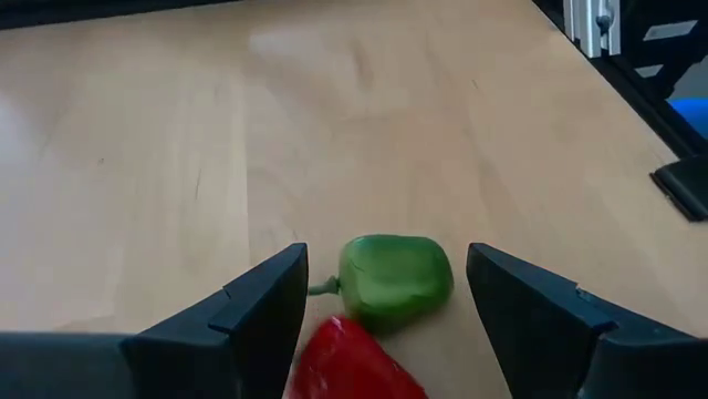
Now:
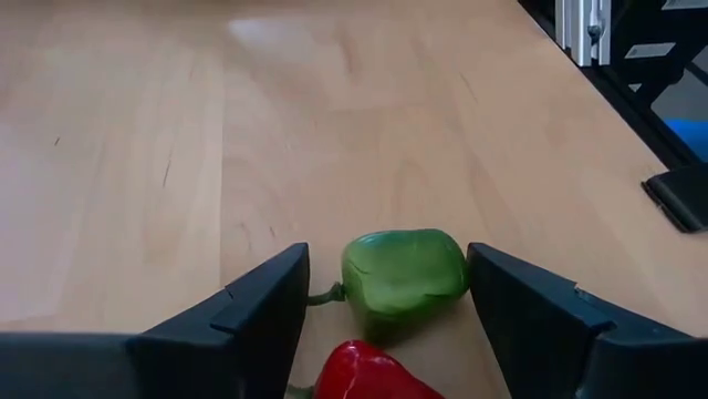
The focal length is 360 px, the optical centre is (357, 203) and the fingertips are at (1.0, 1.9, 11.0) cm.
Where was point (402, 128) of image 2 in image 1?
[413, 132]
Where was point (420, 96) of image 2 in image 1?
[431, 100]
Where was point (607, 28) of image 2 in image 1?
[617, 16]
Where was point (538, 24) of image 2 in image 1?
[547, 17]
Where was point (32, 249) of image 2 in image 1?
[86, 259]
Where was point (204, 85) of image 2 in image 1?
[228, 101]
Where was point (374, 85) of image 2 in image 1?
[386, 92]
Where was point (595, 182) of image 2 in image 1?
[603, 176]
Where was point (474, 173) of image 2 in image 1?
[483, 174]
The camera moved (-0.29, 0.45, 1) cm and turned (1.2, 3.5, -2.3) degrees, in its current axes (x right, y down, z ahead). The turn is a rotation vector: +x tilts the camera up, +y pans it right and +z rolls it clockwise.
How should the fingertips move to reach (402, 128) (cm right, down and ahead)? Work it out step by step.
Match in image 1: (413, 132)
Lens distortion: small, but the parallax is too slight for a reliable depth
Depth ≈ 15.9 cm
Right of the camera = (x - centre x) × depth / focal length = (402 - 357) × 15.9 / 360 = 2.0 cm
Down from the camera = (y - centre y) × depth / focal length = (128 - 203) × 15.9 / 360 = -3.3 cm
From the fingertips = (right, down, depth) - fingertips = (2.0, -3.3, 15.9) - (1.0, 1.9, 11.0) = (1.0, -5.2, 4.9) cm
Between the fingers? no
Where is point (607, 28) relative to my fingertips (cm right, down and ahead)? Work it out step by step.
Match in image 1: (617, 16)
Lens distortion: small
With the camera's turn undone = (617, 16) rotated by (-1.2, -3.5, 2.3) degrees = (589, 42)
Parallax in x = 589 - 607 = -18 px
Pixels from centre = 589 - 357 = 232 px
Depth = (focal length × move right - pixels from centre × move ahead) / parallax = (360 × (-0.29) - 232 × 1) / (-18) = (-104.4 - 232) / (-18) = -336.4 / (-18) = 18.7 cm
Right of the camera ≈ 13.2 cm
Down from the camera ≈ -9.2 cm
From the fingertips = (right, down, depth) - fingertips = (13.2, -9.2, 18.7) - (1.0, 1.9, 11.0) = (12.2, -11.1, 7.7) cm
Between the fingers? no
